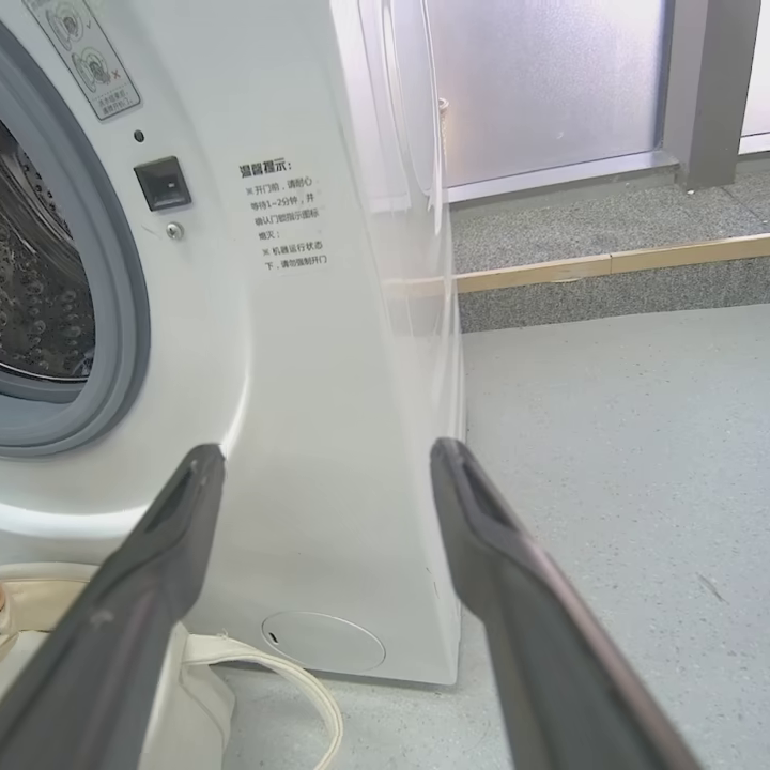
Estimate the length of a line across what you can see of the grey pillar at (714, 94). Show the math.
True size ≈ 13.2 cm
Endpoints: (666, 91), (746, 96)
Size in the image = √((746 - 666)² + (96 - 91)²) = 80 px
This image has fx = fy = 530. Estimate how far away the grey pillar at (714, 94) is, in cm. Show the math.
Distance = focal length · true size / size in the image = 530 · 13.2 / 80 = 87.5 cm
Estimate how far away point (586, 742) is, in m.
0.06
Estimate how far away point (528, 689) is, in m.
0.07
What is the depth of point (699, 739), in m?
0.40
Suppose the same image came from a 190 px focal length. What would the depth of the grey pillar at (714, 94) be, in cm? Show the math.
Distance = focal length · true size / size in the image = 190 · 13.2 / 80 = 31.4 cm
